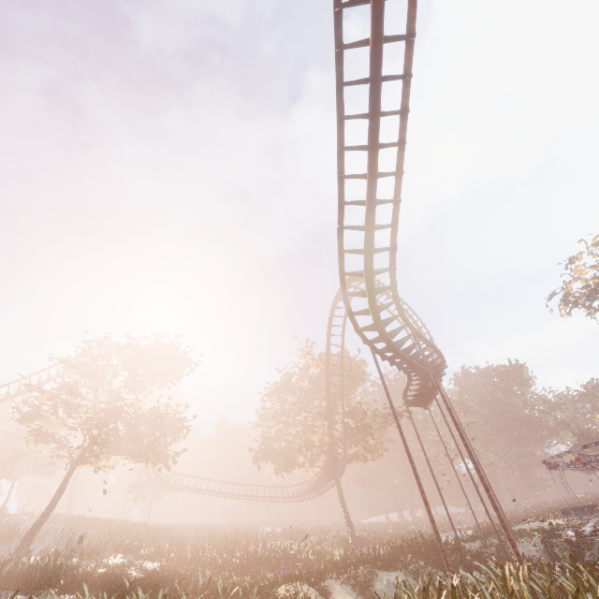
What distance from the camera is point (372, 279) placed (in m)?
11.6

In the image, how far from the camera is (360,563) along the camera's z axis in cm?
1577

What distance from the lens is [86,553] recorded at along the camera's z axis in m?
20.1

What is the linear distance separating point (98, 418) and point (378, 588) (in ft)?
62.2

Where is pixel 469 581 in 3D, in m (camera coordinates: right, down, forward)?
(5.34, 8.86, 9.41)

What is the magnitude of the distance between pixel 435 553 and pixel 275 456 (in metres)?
16.9

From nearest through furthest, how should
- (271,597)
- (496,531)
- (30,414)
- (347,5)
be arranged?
(347,5) < (271,597) < (496,531) < (30,414)

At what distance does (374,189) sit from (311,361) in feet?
103

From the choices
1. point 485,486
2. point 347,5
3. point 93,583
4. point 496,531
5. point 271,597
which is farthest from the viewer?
point 496,531

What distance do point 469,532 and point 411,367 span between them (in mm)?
30905

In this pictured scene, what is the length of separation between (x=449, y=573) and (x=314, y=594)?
7.49 metres

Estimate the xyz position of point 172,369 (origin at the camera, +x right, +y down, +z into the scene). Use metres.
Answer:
(-10.51, 5.78, 24.83)

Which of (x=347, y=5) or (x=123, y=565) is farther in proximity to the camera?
(x=123, y=565)

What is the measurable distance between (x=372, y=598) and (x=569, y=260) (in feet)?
145

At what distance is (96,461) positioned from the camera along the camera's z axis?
75.2 ft

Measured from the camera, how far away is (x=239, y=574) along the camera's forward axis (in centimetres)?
1806

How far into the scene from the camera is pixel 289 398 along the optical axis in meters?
69.6

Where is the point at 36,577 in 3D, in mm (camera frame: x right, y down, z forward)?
(-12639, 13312, 14367)

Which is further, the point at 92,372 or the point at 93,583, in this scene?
the point at 92,372

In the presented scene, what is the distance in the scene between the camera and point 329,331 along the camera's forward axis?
27.7 metres

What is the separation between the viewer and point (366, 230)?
10953mm

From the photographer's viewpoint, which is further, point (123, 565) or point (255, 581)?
point (123, 565)

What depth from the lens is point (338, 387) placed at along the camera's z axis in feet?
109
